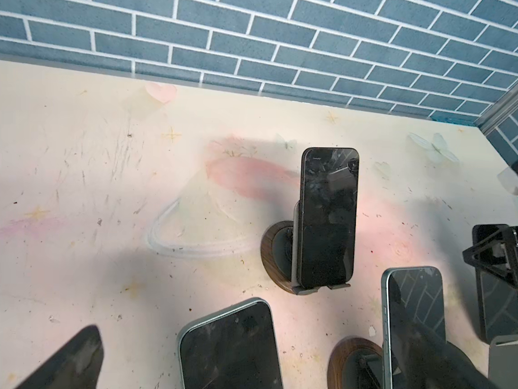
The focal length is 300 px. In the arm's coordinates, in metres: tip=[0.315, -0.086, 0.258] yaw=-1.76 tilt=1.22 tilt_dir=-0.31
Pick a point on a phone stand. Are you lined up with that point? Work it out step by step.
Phone stand: pixel (278, 241)
Where the gripper would land if lowered straight down: below the image
Error right in the image ~ 0.119 m
Error up in the image ~ 0.171 m
Image right, in the arm's axes = (cos(yaw), sin(yaw)) = (cos(-1.76), sin(-1.76)) = (-0.188, -0.982)
Image up, in the arm's axes = (-sin(yaw), cos(yaw)) = (0.982, -0.188)
Move = error right * image right + error up * image up = 0.119 * (-0.188, -0.982) + 0.171 * (0.982, -0.188) = (0.146, -0.149) m
New position = tip + move = (0.315, -0.086) + (0.146, -0.149) = (0.461, -0.235) m
Distance to move = sqrt(0.146**2 + (-0.149)**2) = 0.209 m
Lined up (within 0.02 m)? 0.209 >= 0.02, so no
